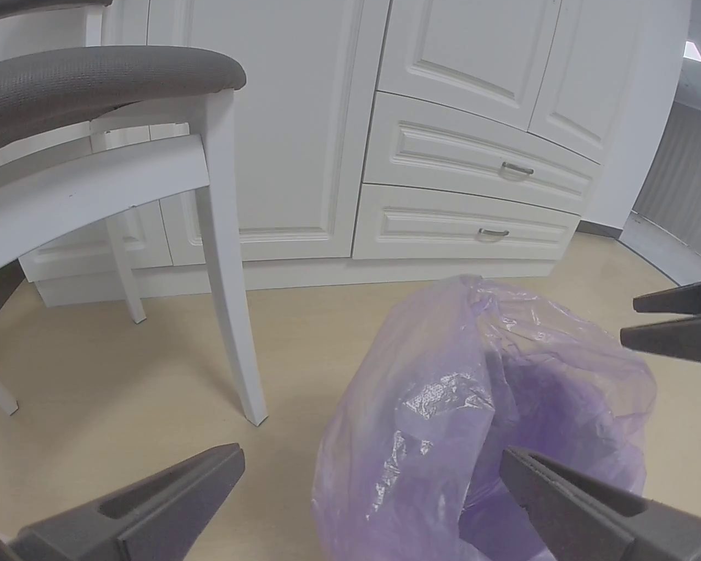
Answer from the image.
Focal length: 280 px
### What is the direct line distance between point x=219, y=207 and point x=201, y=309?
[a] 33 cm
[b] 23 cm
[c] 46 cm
[c]

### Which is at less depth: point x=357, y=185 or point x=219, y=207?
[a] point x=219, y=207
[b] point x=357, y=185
[a]

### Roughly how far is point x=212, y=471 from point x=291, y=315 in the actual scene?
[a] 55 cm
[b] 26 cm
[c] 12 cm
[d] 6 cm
[a]

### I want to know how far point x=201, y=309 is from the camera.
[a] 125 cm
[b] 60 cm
[b]

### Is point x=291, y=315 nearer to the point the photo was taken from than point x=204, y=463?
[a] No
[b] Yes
[a]

